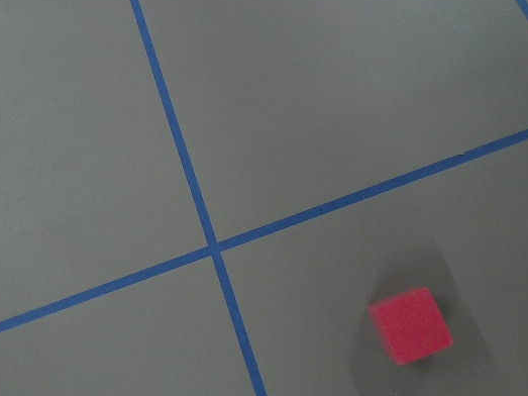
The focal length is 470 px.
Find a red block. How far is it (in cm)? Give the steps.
Position in the image: (408, 319)
Edge pixels: (381, 338), (439, 312)
Size in the image = sqrt((439 - 381)^2 + (338 - 312)^2) = 64 px
Real size: about 5.2 cm
Distance from the camera = focal length * real size / size in the image = 470 * 5.2 / 64 = 38.2 cm
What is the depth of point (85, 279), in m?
0.483
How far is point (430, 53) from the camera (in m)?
0.502
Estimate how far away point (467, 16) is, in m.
0.507
